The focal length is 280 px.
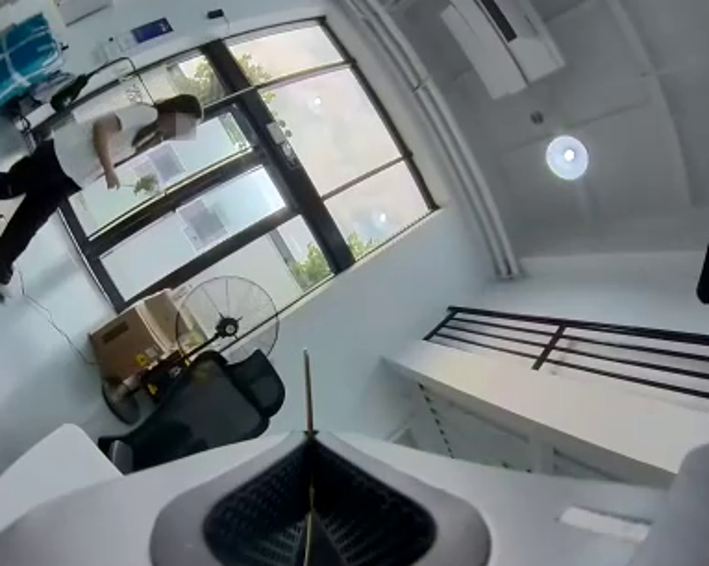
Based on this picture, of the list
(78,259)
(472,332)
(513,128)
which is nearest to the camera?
(78,259)

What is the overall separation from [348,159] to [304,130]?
27.57 inches

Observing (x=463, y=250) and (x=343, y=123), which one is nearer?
(x=343, y=123)

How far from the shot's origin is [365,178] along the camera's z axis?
371.1 centimetres

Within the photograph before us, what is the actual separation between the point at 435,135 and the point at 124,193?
13.261 ft

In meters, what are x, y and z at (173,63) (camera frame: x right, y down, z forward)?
(-2.096, -2.772, 2.482)

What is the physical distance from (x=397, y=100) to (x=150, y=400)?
475.8 cm

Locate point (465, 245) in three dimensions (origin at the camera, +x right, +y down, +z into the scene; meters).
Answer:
(1.670, -0.569, 4.148)

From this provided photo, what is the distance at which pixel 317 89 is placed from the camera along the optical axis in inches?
134.40

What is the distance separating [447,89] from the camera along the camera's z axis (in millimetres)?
3840

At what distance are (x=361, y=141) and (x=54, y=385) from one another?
4161mm

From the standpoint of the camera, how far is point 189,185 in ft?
8.81

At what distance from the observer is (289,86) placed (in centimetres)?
322.4

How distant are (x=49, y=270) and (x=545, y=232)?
6.04 metres

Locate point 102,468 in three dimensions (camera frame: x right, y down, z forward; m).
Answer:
(-0.479, 0.370, 0.344)

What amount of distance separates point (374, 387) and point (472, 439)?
138.4cm

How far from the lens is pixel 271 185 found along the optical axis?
313.9 cm

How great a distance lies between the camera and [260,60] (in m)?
3.02

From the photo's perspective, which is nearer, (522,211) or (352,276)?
(352,276)

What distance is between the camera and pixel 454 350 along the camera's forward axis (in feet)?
9.49

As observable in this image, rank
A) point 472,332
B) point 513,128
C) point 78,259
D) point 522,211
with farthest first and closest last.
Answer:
1. point 522,211
2. point 513,128
3. point 472,332
4. point 78,259

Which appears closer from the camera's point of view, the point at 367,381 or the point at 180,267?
the point at 180,267

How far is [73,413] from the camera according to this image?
1014mm
